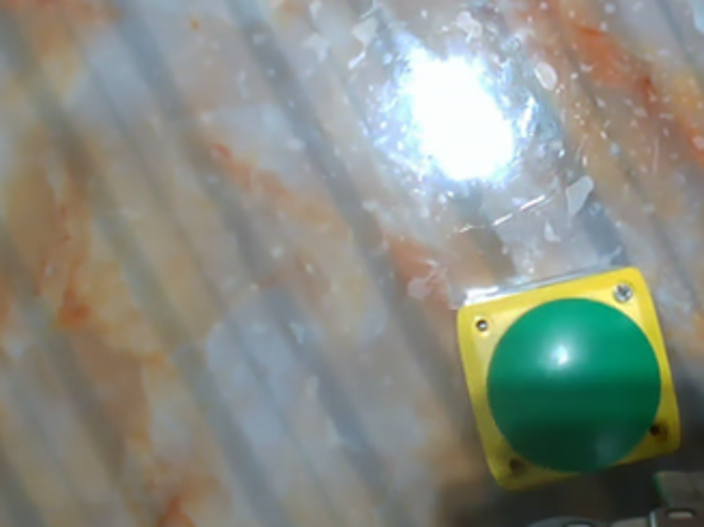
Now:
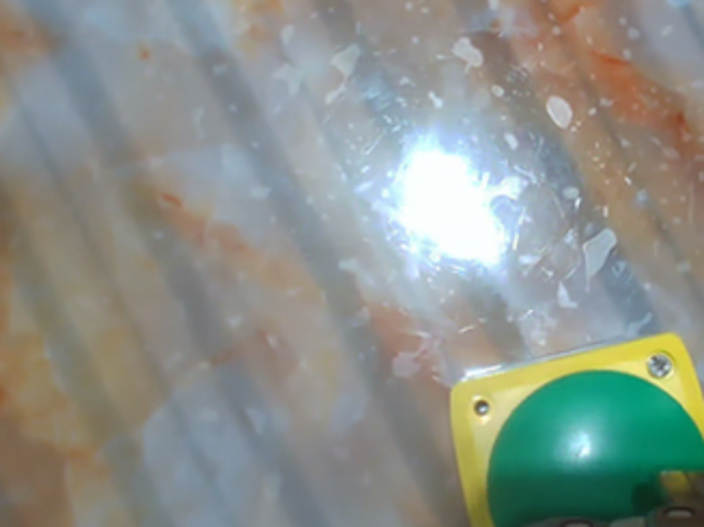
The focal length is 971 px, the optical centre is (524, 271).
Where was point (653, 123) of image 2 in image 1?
[625, 86]
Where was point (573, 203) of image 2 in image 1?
[557, 154]
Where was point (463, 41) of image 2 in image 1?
[465, 15]
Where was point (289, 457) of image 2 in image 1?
[324, 362]
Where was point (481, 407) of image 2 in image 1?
[481, 325]
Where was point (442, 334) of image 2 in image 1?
[448, 263]
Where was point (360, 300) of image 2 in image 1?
[380, 234]
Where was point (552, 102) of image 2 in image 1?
[540, 67]
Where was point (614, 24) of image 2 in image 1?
[593, 0]
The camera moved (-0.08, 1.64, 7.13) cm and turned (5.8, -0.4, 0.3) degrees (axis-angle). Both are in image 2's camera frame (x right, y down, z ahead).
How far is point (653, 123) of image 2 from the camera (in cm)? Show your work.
Same point in image 1: (625, 86)
Lens distortion: small
Corrected for the turn = (625, 86) rotated by (-5.8, 0.4, -0.3) degrees = (630, 186)
Shift in y = 186 − 123 = 63 px
Pixels from centre = 186 − 271 = -85 px
Depth = (focal length × move down − pixels from centre × move ahead) ÷ shift = (971 × 1.64 − (-85) × 7.13) ÷ 63 = (1592.44 − (-606.05)) ÷ 63 = 2198.49 ÷ 63 = 34.9 cm
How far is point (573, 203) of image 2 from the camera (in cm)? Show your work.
Same point in image 1: (557, 154)
Lens distortion: small
Corrected for the turn = (557, 154) rotated by (-5.8, 0.4, -0.3) degrees = (563, 253)
Shift in y = 253 − 203 = 50 px
Pixels from centre = 253 − 271 = -18 px
Depth = (focal length × move down − pixels from centre × move ahead) ÷ shift = (971 × 1.64 − (-18) × 7.13) ÷ 50 = (1592.44 − (-128.34)) ÷ 50 = 1720.78 ÷ 50 = 34.4 cm
